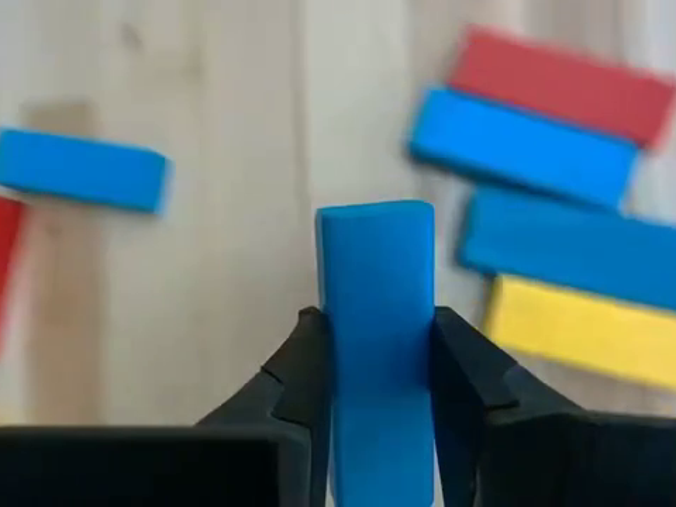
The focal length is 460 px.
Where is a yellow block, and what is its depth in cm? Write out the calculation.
Pixel: (664, 349)
Edge pixels: (600, 371), (616, 300)
Size in the image = √((616 − 600)² + (371 − 300)²) = 73 px
Actual size ≈ 2.5 cm
Depth = focal length × actual size / size in the image = 460 × 2.5 / 73 = 15.8 cm
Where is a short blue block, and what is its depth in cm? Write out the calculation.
Pixel: (83, 169)
Edge pixels: (73, 198), (84, 138)
Size in the image = √((84 − 73)² + (198 − 138)²) = 61 px
Actual size ≈ 2.5 cm
Depth = focal length × actual size / size in the image = 460 × 2.5 / 61 = 18.9 cm
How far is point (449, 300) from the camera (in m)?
0.177
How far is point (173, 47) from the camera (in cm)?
20.0
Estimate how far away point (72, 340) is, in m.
0.202
